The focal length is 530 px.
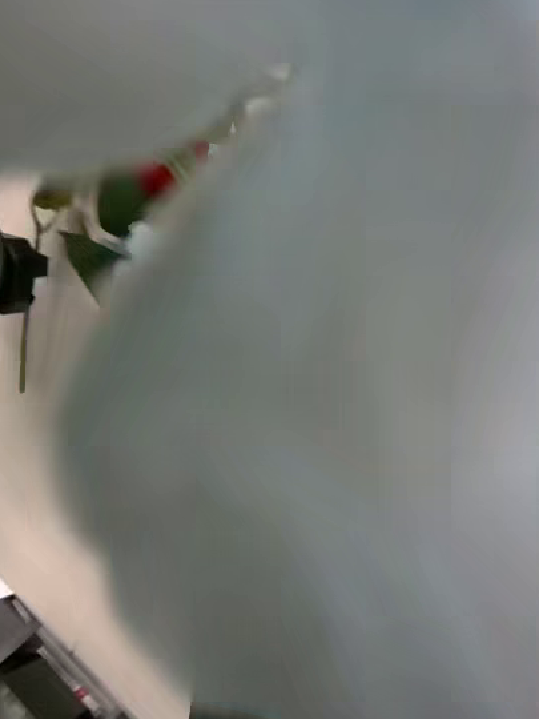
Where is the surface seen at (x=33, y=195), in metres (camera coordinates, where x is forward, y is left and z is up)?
(0.532, 0.244, 0.170)

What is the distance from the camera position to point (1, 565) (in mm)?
559

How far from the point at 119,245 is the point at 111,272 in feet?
0.086

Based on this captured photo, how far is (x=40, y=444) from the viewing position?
53.7cm

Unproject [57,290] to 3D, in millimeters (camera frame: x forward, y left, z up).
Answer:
(527, 216, 70)

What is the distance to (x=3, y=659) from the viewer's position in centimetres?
70.5

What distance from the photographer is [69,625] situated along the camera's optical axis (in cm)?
52.4

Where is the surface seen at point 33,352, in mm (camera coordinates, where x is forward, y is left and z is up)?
(539, 247, 8)

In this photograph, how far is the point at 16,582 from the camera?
0.552m

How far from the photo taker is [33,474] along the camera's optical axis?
1.773 ft

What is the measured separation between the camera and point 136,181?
41.0 cm

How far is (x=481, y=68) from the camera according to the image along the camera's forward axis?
1.013 ft

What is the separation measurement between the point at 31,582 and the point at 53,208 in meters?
0.393

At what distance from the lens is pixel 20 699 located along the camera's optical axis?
62.8 cm
